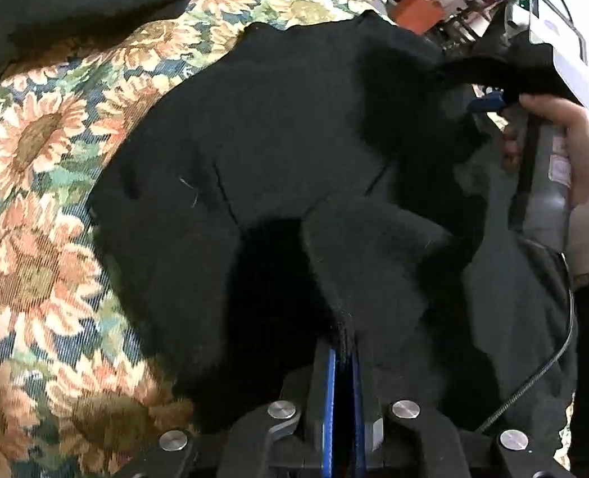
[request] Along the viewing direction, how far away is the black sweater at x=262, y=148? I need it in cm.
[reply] 18.7 cm
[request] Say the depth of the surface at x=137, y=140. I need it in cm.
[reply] 15.5 cm
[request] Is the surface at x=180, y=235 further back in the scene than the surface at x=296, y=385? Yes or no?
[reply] Yes
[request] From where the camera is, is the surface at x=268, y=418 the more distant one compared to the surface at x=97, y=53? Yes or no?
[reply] No
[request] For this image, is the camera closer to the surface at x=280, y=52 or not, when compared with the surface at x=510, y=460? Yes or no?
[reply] No
